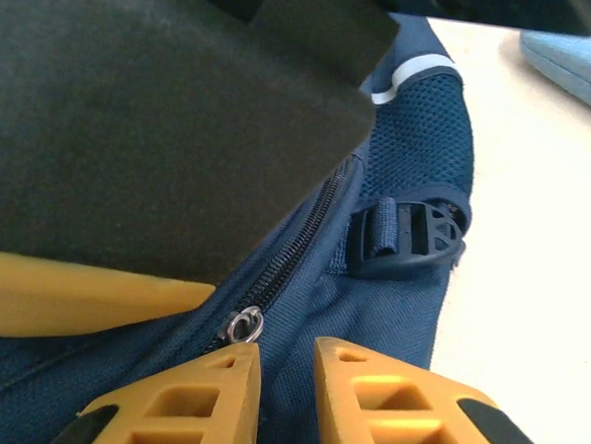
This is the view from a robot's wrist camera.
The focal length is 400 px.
What distance separates the spot at pixel <578, 223> from the camera, in centimeters? Reply in plain English.
Roughly 19.5 cm.
Measured from the camera, is the spot at pixel <375, 379> farther than the spot at pixel <472, 161>?
no
Need depth of the spot at pixel <490, 422> from the camera. Measure in centimeters. Reply in plain English.
Roughly 6.0 cm.
Could you estimate how far the spot at pixel <435, 194> is from the camera, in centimeters? Reply in plain English.
It's roughly 14.8 cm from the lens.
